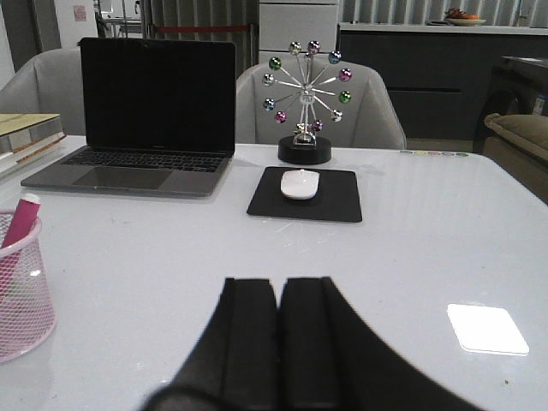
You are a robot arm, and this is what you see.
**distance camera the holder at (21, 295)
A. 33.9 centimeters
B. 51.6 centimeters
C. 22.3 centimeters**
A

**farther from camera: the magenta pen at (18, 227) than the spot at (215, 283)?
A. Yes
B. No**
B

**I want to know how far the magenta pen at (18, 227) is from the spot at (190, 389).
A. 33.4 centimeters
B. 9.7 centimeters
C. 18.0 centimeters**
A

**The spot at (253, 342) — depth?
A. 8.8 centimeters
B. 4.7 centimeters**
A

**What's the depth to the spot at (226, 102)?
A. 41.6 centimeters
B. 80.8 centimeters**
B

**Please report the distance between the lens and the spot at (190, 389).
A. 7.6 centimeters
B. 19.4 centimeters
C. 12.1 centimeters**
A

